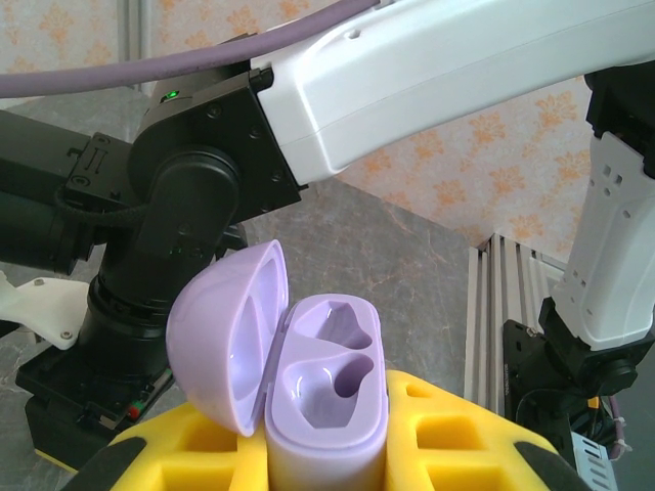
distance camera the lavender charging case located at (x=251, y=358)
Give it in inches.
~2.7 inches

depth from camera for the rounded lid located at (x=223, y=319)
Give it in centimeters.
~6.2 centimeters

